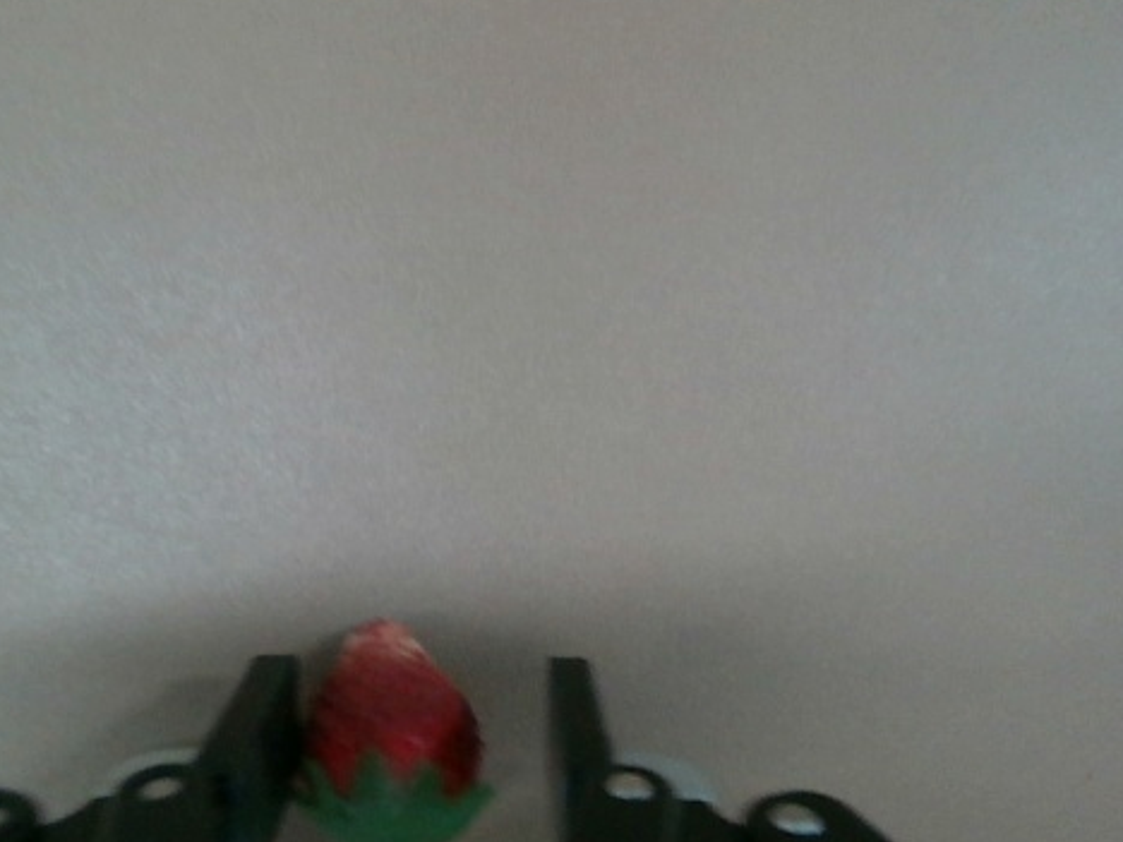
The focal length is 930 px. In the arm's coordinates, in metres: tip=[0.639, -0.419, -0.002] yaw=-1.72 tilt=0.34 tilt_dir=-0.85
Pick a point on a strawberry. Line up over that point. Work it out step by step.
Strawberry: at (392, 737)
Going straight down, the gripper lands at: (419, 709)
Gap right in the image ~ -0.007 m
Gap up in the image ~ 0.001 m
Image right, in the arm's axes = (cos(yaw), sin(yaw)) = (cos(-1.72), sin(-1.72)) = (-0.149, -0.989)
Image up, in the arm's axes = (-sin(yaw), cos(yaw)) = (0.989, -0.149)
Move = gap right * image right + gap up * image up = -0.007 * (-0.149, -0.989) + 0.001 * (0.989, -0.149) = (0.002, 0.007) m
Target = tip + move = (0.639, -0.419) + (0.002, 0.007) = (0.641, -0.412) m
Length of the move = sqrt(0.002**2 + 0.007**2) = 0.007 m
Lined up to begin with (within 0.02 m)? 0.007 < 0.02, so yes
